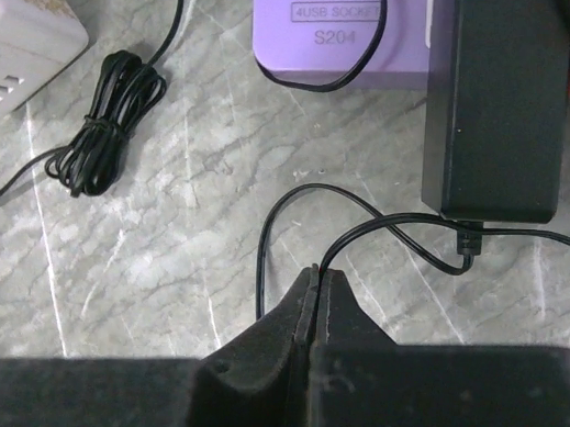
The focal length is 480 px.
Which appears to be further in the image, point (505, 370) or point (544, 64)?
point (544, 64)

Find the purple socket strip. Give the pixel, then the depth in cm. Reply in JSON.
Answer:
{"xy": [342, 14], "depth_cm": 16.2}

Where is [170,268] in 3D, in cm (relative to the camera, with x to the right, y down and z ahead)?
(-5.0, 2.5, 22.0)

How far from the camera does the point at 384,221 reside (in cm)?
19.4

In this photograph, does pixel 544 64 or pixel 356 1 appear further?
pixel 356 1

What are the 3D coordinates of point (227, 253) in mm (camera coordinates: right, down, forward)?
(-24, 17, 213)

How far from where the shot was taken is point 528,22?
109mm

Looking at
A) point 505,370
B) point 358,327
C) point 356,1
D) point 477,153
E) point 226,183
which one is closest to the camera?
point 505,370

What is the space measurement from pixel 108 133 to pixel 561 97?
0.172 metres

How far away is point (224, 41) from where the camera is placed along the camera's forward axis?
207 millimetres

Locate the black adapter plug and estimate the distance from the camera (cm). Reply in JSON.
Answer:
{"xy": [495, 103], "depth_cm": 11.2}

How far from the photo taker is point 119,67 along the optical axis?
0.665 feet

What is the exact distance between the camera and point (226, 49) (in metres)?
0.207

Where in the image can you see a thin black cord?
[384, 223]

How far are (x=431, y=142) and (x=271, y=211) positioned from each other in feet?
0.285

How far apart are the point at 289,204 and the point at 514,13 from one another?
0.387 feet

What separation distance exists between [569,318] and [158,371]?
0.194 metres

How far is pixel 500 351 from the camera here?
3.3 cm

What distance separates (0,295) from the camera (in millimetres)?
242

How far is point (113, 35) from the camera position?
219 millimetres
